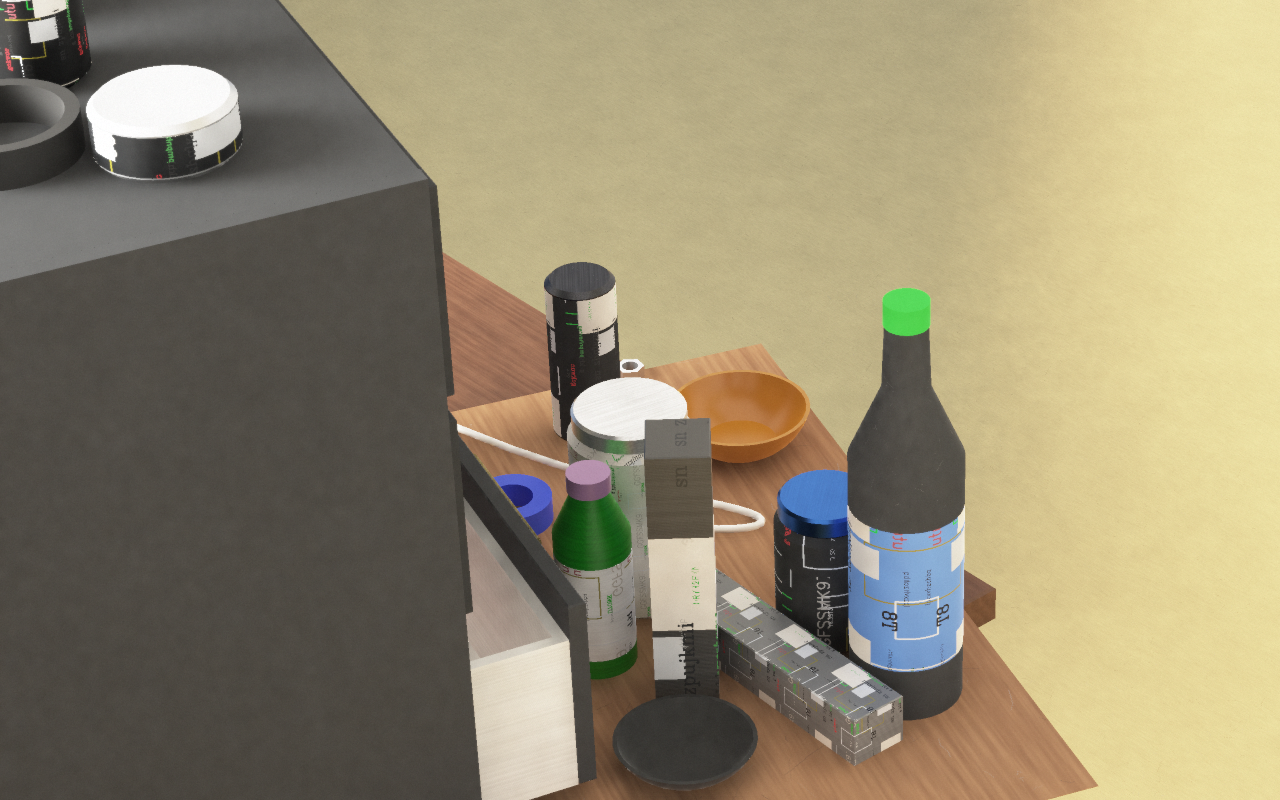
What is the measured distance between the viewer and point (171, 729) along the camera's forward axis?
75.03 inches

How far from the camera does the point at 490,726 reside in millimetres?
2035

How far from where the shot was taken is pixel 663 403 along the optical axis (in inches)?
87.11

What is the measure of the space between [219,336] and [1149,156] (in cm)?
273.4

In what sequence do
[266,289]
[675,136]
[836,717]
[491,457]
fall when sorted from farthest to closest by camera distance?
[675,136]
[491,457]
[836,717]
[266,289]

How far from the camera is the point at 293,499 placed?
1863mm

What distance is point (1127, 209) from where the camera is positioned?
4.23m

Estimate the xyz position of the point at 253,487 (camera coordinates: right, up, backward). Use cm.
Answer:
(-22.0, -5.0, -184.8)

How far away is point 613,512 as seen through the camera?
215.3 cm

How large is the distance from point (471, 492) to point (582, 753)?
19.6 centimetres

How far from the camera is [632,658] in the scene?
2212 millimetres

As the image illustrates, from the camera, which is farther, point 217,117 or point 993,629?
point 993,629

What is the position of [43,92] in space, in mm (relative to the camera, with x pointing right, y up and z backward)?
(-342, 176, -1861)

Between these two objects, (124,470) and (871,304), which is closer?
(124,470)

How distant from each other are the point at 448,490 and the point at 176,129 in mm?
274

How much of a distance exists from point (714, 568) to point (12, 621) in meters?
0.49

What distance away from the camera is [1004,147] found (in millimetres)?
4389
